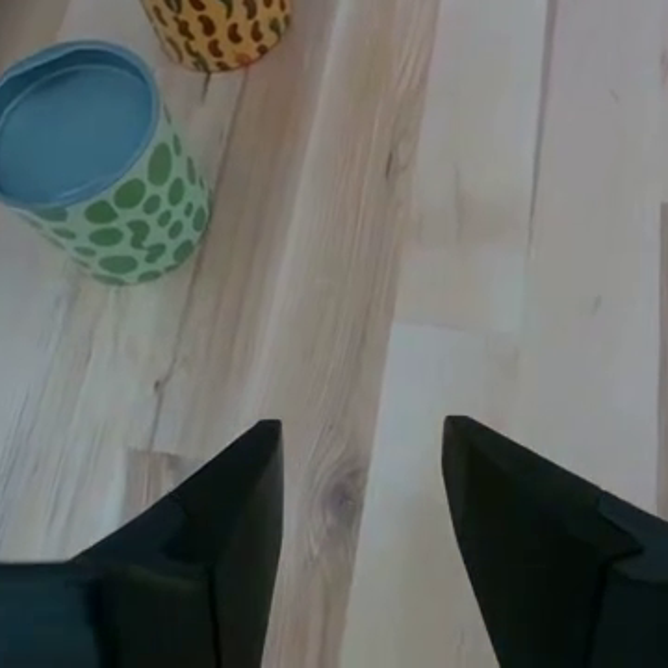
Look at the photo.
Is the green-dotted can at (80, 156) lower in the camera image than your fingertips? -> no
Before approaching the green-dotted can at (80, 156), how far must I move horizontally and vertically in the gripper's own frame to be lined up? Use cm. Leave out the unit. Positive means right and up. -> -8.3, 4.5
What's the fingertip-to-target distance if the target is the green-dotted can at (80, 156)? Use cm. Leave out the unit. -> 14.0
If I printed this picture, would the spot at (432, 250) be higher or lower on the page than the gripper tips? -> higher
